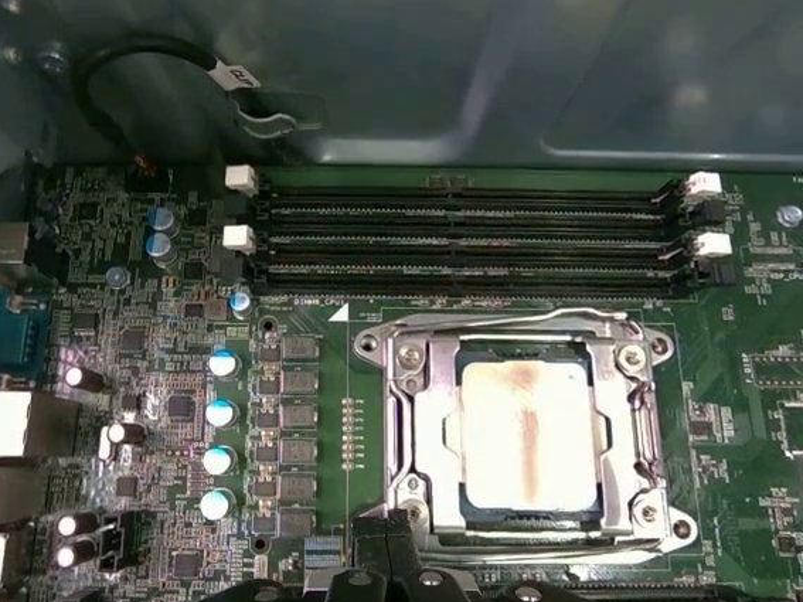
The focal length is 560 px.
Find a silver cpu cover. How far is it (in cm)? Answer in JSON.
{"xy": [524, 441], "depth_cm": 16.5}
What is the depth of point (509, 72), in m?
0.15
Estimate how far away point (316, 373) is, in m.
0.17
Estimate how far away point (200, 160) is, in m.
0.19
